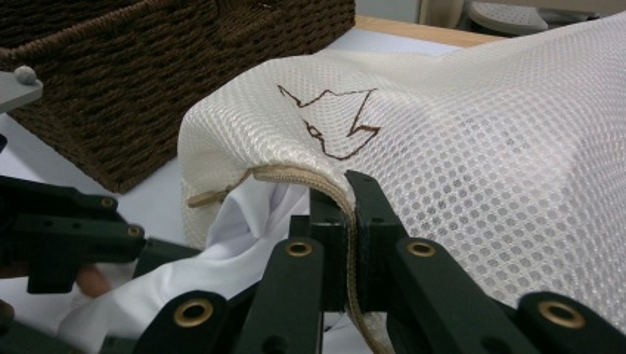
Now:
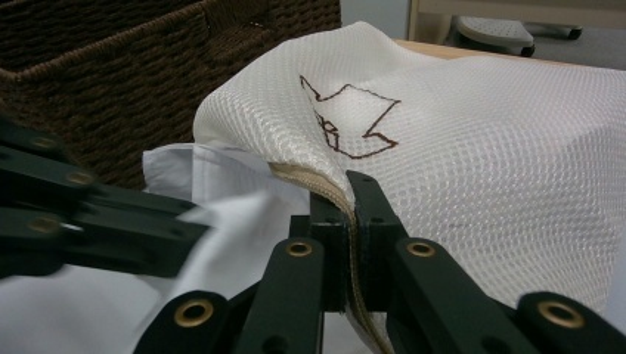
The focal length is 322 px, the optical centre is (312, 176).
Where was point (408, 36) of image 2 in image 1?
[418, 20]
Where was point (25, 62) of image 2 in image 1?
[24, 41]
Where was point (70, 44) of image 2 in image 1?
[70, 23]
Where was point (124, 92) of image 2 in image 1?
[128, 73]
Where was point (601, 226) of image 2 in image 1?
out of view
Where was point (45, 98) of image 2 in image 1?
[42, 78]
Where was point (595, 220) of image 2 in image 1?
out of view
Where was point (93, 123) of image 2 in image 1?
[95, 106]
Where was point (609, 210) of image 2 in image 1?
out of view
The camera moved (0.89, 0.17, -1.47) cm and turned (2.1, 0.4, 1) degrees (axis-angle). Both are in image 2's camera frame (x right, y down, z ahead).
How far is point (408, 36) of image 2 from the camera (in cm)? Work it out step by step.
Same point in image 1: (418, 20)
Lens distortion: small
Corrected for the turn = (418, 20) rotated by (-2.1, -0.4, -1) degrees = (411, 33)
Shift in x = 411 - 408 = 3 px, too small to triangulate
Estimated depth ~ 136.8 cm
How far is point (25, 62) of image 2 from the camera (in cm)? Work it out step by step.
Same point in image 1: (24, 41)
Lens distortion: small
Corrected for the turn = (24, 41) rotated by (-2.1, -0.4, -1) degrees = (22, 59)
Shift in x = 22 - 25 = -3 px, too small to triangulate
Estimated depth ~ 39.7 cm
